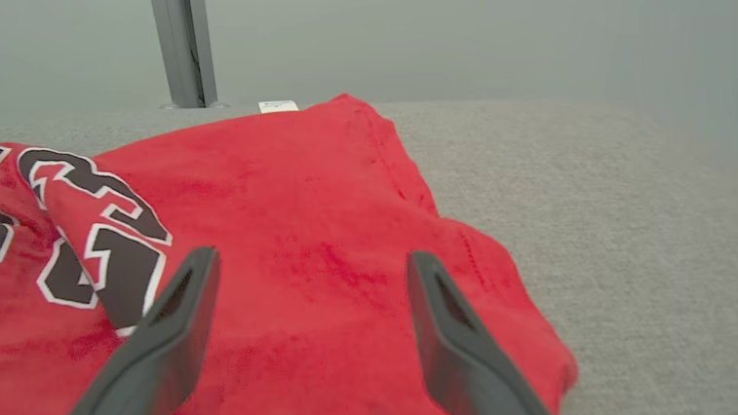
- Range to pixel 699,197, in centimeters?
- 27.9 cm
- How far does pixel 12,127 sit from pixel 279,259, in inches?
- 10.4 in
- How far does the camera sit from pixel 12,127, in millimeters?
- 317 mm
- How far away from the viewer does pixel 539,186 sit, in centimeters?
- 27.5 cm
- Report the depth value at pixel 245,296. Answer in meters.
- 0.172 m
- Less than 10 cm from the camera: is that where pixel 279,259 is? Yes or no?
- no
